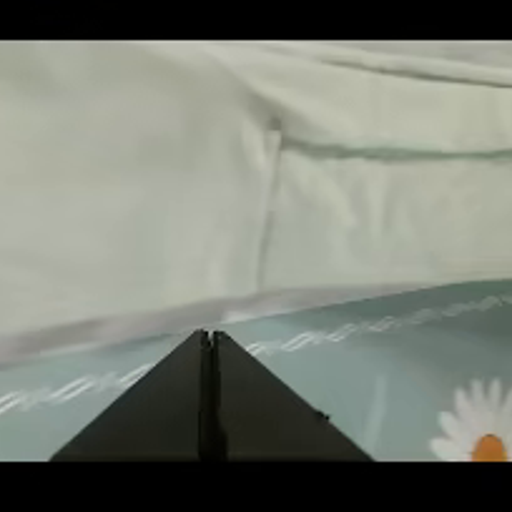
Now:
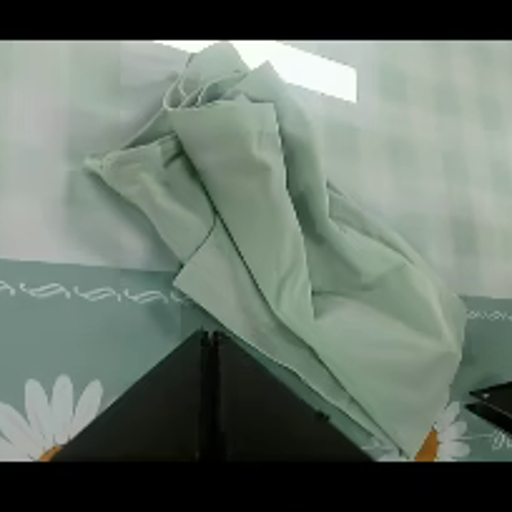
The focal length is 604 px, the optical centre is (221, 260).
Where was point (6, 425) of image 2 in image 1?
out of view
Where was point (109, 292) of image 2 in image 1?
[93, 378]
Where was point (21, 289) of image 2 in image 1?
out of view
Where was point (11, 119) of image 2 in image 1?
out of view
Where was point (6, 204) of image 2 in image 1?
out of view
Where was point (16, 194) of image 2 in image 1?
out of view
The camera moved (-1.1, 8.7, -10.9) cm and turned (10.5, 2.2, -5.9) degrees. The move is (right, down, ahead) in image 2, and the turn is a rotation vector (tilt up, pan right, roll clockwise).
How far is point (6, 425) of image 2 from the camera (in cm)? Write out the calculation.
In image 1: out of view, so can't triangulate
Estimated depth: about 34.6 cm
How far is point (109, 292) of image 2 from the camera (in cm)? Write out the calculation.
In image 1: (93, 378)
Lens distortion: small
With the camera's turn undone = (93, 378) rotated by (-10.5, -2.2, 5.9) degrees = (43, 484)
Shift in y = 484 - 292 = 192 px
Pixels from centre = 484 - 260 = 224 px
Depth = (focal length * move down - pixels from centre * move ahead) / shift = (604 * 8.7 - 224 * (-10.9)) / 192 = (5254.8 - (-2441.6)) / 192 = 7696.4 / 192 = 40.1 cm
